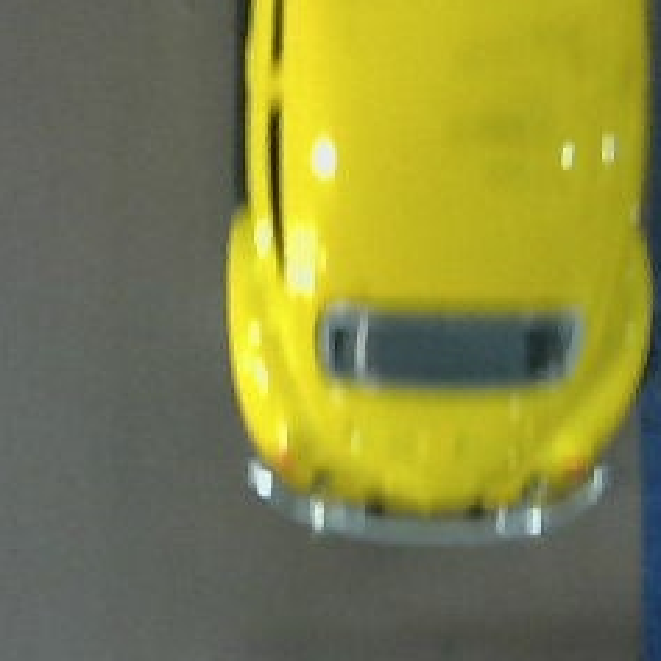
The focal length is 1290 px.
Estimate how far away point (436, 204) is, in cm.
13.3
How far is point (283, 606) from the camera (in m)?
0.173
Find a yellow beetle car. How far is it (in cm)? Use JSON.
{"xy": [439, 294], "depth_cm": 13.4}
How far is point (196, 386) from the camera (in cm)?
17.0
